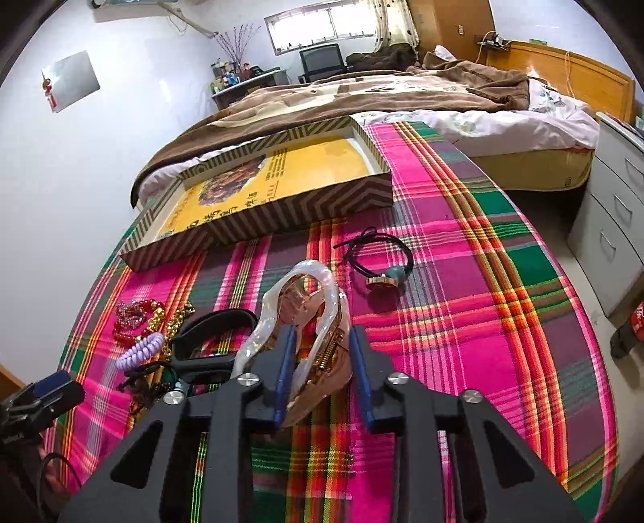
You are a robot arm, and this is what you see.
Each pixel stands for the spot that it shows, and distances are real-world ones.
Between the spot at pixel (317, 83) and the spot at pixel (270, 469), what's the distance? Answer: 206.3 centimeters.
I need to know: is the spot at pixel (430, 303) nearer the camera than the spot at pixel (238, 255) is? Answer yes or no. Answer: Yes.
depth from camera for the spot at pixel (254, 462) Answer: 10.2 centimeters.
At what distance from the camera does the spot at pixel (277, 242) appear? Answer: 22.1 centimeters.
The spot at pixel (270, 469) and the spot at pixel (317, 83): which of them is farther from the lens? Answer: The spot at pixel (317, 83).
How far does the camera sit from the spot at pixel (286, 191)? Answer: 27.4 centimeters.
